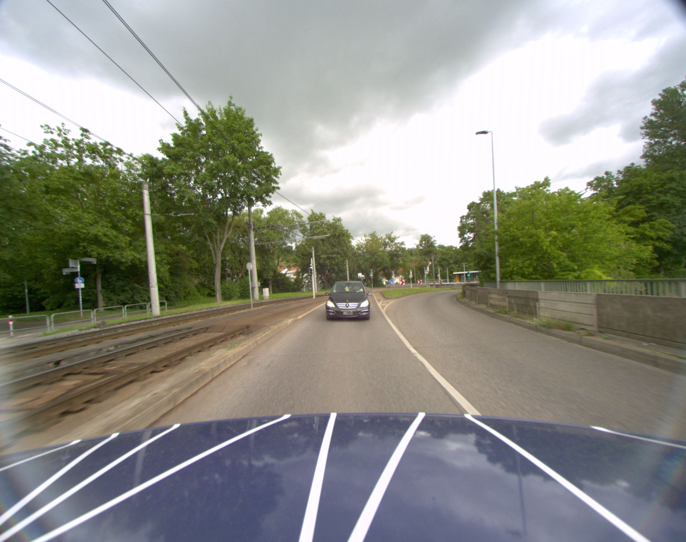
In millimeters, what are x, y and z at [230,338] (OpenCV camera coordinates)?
(-3299, 1980, 7445)

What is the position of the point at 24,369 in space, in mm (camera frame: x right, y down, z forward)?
(-7399, 2277, 5703)

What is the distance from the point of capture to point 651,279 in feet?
115

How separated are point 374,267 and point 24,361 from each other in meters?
64.9

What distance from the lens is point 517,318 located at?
8923 millimetres

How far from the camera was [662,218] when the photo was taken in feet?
120

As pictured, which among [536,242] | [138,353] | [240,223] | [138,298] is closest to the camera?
[138,353]

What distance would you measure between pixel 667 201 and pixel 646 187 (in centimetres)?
358

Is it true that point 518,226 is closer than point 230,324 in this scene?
No

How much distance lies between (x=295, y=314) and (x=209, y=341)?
5460mm

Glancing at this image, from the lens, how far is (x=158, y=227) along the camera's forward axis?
2265cm

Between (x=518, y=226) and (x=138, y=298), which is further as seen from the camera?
(x=138, y=298)

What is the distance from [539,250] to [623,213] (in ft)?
120

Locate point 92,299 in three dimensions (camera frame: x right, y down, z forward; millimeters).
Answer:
(-18989, 2187, 18992)

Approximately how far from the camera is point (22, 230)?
11170 mm

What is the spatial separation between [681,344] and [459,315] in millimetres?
8539

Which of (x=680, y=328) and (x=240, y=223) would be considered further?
(x=240, y=223)

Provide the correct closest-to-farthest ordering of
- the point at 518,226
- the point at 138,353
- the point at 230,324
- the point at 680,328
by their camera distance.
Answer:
1. the point at 680,328
2. the point at 138,353
3. the point at 230,324
4. the point at 518,226

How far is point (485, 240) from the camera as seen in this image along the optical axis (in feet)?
67.8

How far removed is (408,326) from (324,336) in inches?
147

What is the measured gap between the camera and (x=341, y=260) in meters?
44.5

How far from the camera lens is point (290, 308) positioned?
15574mm

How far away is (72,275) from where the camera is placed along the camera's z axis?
60.9 feet
